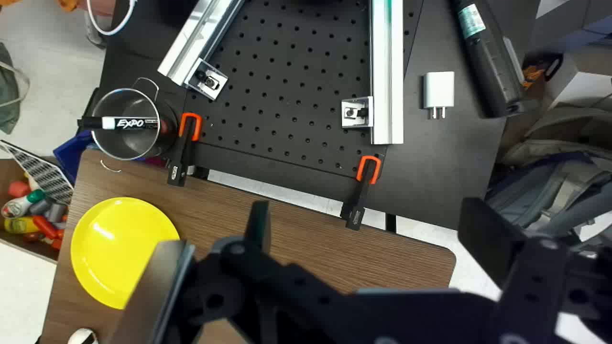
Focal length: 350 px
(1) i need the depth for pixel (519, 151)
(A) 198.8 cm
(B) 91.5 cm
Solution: (B) 91.5 cm
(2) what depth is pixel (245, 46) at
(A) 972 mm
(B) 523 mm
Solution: (B) 523 mm
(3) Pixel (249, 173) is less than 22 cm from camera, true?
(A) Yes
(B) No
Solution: (B) No
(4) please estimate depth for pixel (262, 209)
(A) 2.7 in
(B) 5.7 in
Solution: (B) 5.7 in
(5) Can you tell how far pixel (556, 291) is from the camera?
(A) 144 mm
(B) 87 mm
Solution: (B) 87 mm
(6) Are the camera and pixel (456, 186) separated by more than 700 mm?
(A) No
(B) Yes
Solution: (A) No
